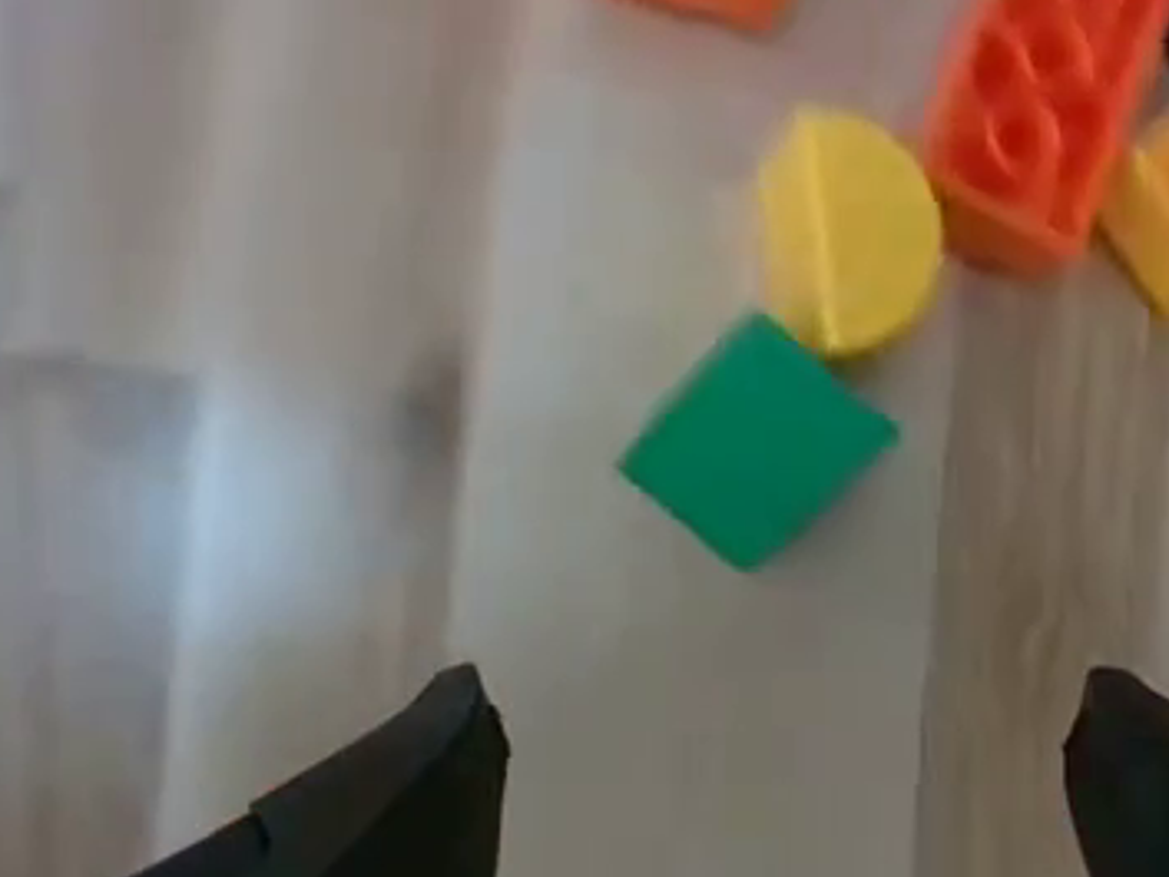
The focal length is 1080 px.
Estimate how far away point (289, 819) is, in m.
0.07
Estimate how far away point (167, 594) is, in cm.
17.3
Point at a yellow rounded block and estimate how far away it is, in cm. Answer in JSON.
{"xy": [846, 230], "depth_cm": 16.6}
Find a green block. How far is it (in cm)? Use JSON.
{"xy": [756, 435], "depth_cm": 17.3}
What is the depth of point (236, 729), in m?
0.17
